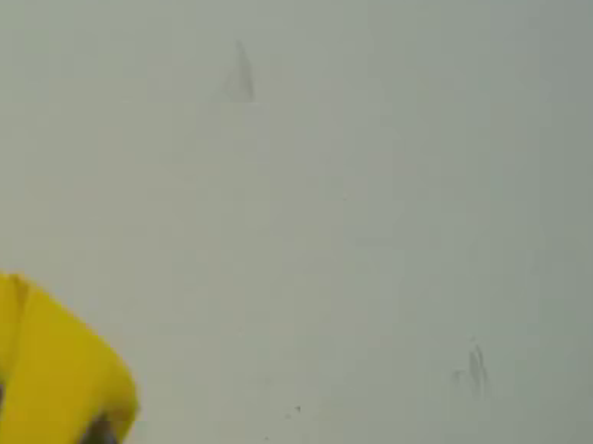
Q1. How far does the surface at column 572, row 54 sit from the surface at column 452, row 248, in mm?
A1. 64

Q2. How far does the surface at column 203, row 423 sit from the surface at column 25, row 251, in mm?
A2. 71

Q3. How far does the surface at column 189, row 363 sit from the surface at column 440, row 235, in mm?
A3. 81

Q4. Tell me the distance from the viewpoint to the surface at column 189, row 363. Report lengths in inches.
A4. 8.2

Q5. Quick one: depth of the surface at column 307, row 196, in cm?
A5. 21.6

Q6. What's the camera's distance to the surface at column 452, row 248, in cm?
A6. 24.1

